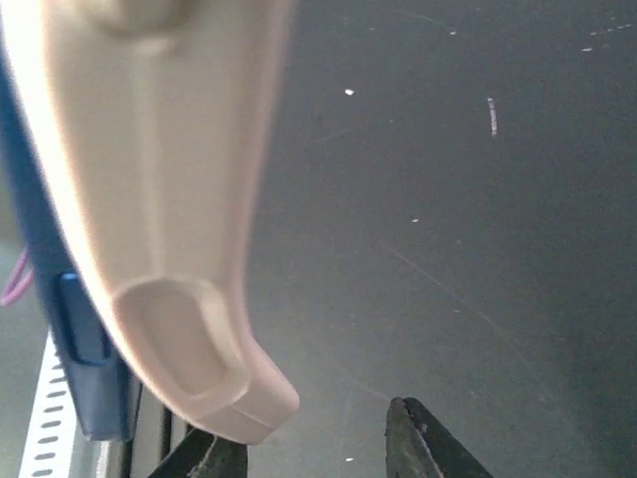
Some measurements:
Input: How far apart, point to point, are point column 309, row 359 and point column 259, row 317? In mm, please.
Output: around 52 mm
Input: So how far away from us is point column 526, row 461 in this picture? In mm, please.
Output: around 264 mm
Input: how much farther is point column 409, row 8 compared to point column 259, row 317
In mm, please.
Output: around 144 mm
Input: how far away is point column 609, row 148 from the camera in this shot
In mm, please.
Output: around 354 mm
Input: How much more distant than point column 215, row 410 is point column 558, row 409? In mm, please.
Output: around 203 mm
Input: Where along the depth axis is point column 309, row 359, counting from the camera? In mm, please.
Output: around 326 mm
Input: What distance is there between point column 609, row 148 and point column 558, row 409? In mm, please.
Output: around 196 mm
